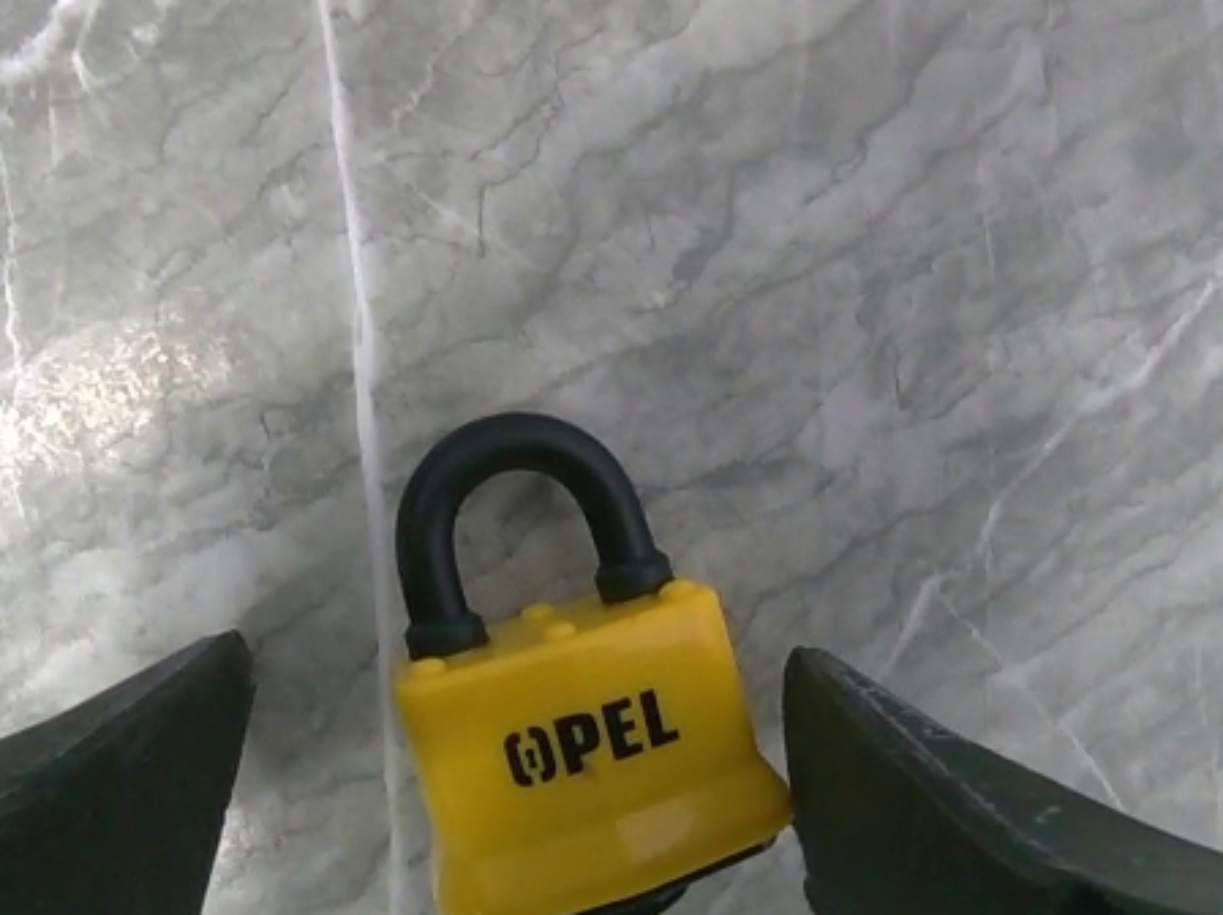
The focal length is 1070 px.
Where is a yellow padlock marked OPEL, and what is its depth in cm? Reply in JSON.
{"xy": [586, 750], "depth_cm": 13.4}
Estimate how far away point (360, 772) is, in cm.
15.9
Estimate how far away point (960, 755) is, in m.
0.10
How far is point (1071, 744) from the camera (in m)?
0.17
